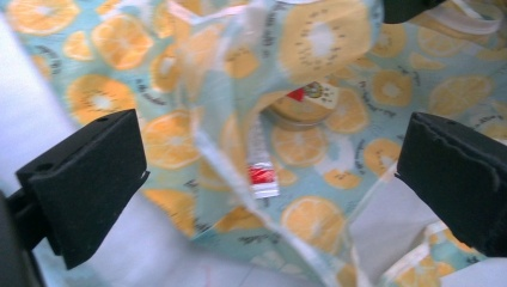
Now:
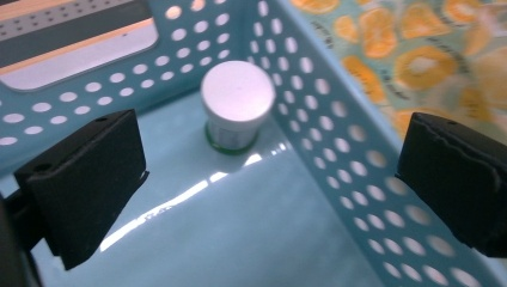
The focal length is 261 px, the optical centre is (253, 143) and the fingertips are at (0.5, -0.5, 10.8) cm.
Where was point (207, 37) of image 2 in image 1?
out of view
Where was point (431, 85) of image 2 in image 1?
[174, 85]
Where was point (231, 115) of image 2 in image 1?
out of view
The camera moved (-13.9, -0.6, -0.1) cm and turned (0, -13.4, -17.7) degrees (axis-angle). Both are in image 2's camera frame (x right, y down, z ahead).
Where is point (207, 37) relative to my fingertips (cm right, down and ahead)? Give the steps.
Match in image 1: out of view, so can't triangulate
Depth ≈ 17.3 cm
Right of the camera = (x − centre x) × depth / focal length = (207 − 253) × 17.3 / 261 = -3.0 cm
Down from the camera = (y − centre y) × depth / focal length = (37 − 143) × 17.3 / 261 = -7.0 cm
From the fingertips = (right, down, depth) − fingertips = (-3.0, -7.0, 17.3) − (0.5, -0.5, 10.8) = (-3.5, -6.5, 6.5) cm
Is that point where the fingertips would close? no
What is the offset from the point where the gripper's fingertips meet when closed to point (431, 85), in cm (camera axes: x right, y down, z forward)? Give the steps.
Match in image 1: (174, 85)
Lens distortion: small
Corrected for the turn = (174, 85) rotated by (0, 13.4, 17.7) degrees = (257, 76)
Shift in x = 257 − 431 = -174 px
Pixels from centre = 257 − 253 = 4 px
Depth = (focal length × move right − pixels from centre × move ahead) / shift = (261 × (-13.9) − 4 × (-0.1)) / (-174) = (-3627.9 − (-0.4)) / (-174) = -3627.5 / (-174) = 20.8 cm
Right of the camera ≈ 14.3 cm
Down from the camera ≈ -4.7 cm
From the fingertips = (right, down, depth) − fingertips = (14.3, -4.7, 20.8) − (0.5, -0.5, 10.8) = (13.8, -4.2, 10.0) cm
Is that point where the fingertips would close? no
